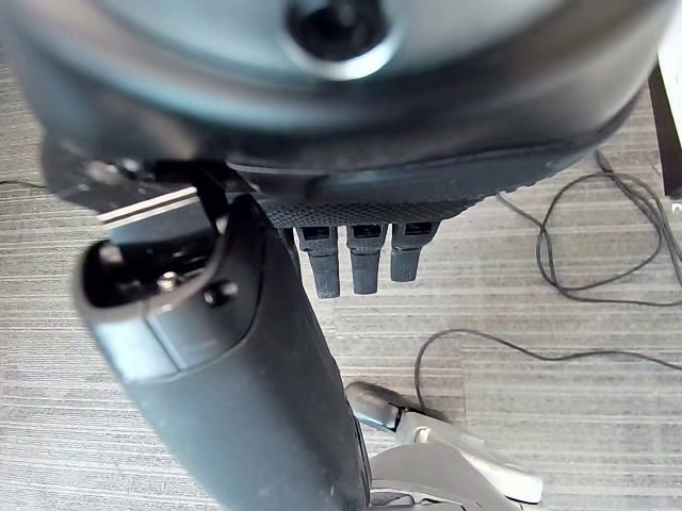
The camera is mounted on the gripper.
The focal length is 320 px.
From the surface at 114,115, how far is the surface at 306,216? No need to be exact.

approximately 5 centimetres

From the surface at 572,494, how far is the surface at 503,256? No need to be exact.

approximately 44 centimetres

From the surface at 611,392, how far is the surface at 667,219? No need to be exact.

approximately 35 centimetres

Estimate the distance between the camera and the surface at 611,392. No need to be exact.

approximately 59 centimetres

